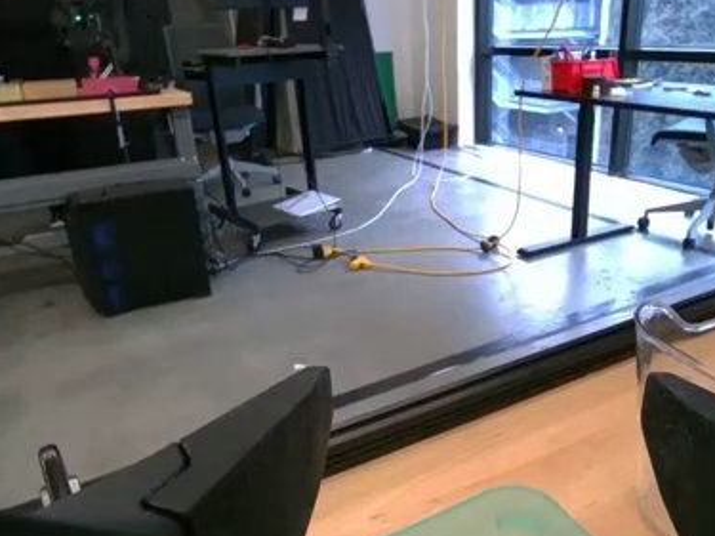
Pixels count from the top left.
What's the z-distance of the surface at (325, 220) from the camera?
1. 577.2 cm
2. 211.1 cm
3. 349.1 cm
3
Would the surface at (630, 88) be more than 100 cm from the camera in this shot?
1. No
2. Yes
2
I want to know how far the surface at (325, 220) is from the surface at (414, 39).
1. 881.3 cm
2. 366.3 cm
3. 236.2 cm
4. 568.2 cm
3
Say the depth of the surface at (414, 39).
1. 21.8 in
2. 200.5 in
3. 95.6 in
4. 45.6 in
2
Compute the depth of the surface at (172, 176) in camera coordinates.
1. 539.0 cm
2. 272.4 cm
2
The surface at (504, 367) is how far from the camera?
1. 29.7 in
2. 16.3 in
2
